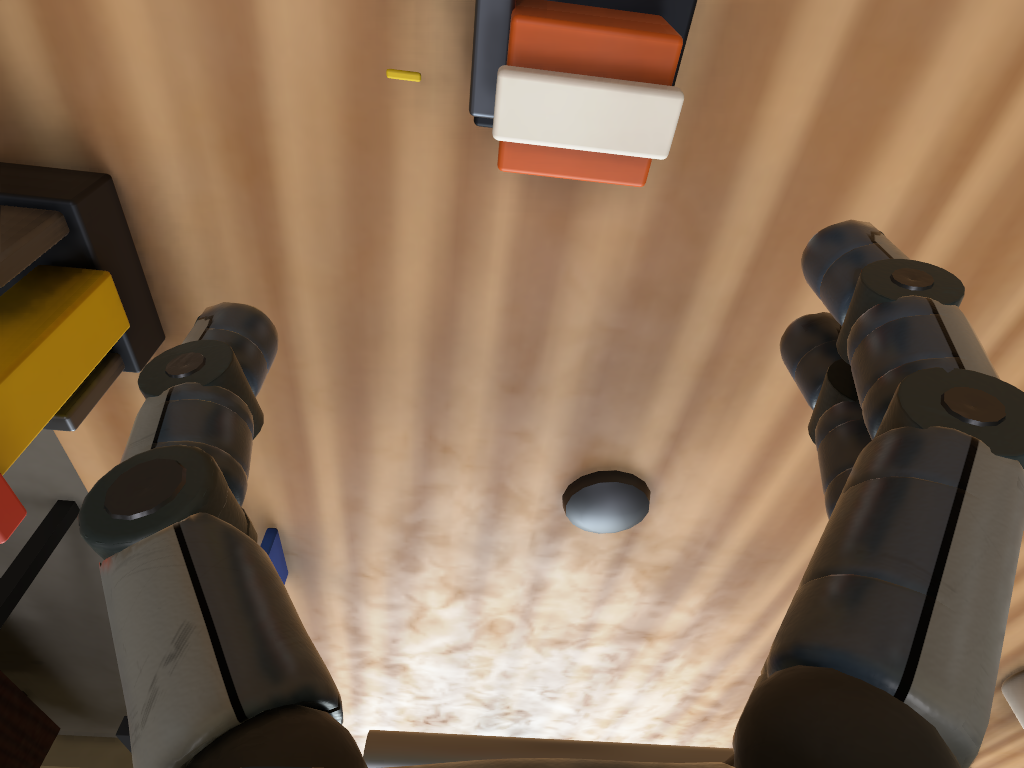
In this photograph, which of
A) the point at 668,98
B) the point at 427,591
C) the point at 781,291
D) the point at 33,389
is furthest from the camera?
the point at 427,591

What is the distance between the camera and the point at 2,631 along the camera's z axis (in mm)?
2326

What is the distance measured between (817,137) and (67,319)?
308 millimetres

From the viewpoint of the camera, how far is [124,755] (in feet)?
9.903

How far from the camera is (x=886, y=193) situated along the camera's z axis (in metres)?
0.260

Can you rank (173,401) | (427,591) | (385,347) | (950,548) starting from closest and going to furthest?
(950,548) < (173,401) < (385,347) < (427,591)

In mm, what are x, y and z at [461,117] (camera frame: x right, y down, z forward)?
(-21, -108, 241)

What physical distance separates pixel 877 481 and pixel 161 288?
32.1 cm

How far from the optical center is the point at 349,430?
360 millimetres

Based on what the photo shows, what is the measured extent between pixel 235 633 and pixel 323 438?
0.316 meters

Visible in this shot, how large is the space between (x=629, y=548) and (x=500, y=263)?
254mm

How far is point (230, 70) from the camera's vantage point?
9.07 inches

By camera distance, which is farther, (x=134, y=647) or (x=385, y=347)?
(x=385, y=347)

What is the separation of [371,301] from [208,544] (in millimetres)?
239

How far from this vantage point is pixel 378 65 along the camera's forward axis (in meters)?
0.229

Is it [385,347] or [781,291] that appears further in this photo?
[385,347]

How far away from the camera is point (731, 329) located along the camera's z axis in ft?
1.012

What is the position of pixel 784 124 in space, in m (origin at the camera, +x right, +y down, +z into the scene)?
(0.111, -0.106, 0.242)

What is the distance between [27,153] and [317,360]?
150 millimetres

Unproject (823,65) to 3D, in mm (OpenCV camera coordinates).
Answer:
(119, -122, 227)

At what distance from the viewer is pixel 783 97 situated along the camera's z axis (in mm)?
235

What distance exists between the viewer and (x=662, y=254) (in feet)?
0.921

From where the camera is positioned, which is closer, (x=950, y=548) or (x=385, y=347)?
(x=950, y=548)
